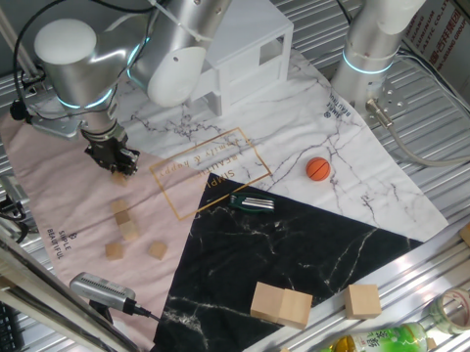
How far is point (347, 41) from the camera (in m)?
1.068
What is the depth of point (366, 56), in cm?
103.9
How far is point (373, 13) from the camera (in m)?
0.936
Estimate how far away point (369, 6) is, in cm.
93.6
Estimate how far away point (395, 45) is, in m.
1.021
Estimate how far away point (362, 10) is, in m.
0.972
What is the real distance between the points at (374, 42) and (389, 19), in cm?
7.8
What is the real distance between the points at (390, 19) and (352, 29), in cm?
11.3
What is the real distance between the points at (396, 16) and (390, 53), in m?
0.125
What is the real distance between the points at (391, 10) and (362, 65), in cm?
17.8
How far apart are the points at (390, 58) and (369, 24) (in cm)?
12.3
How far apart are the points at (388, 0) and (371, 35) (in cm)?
11.2
